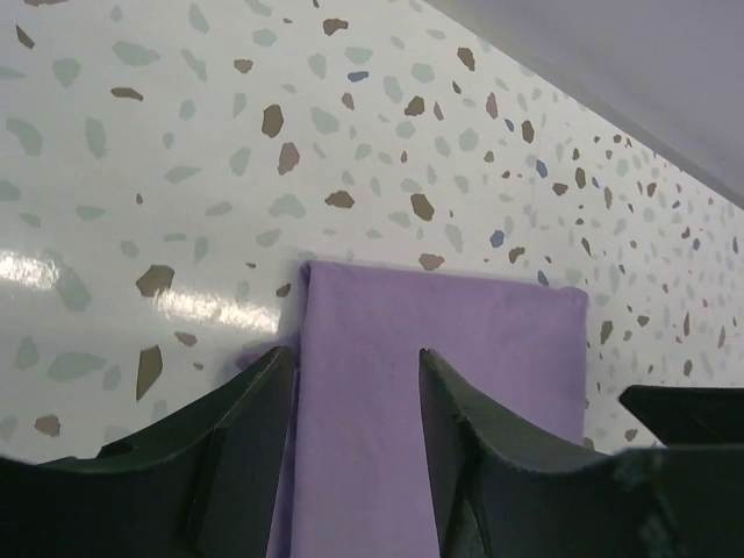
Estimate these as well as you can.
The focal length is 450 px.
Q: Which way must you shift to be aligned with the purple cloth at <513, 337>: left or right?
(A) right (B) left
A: (A) right
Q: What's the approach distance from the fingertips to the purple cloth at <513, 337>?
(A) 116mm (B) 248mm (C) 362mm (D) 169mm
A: (A) 116mm
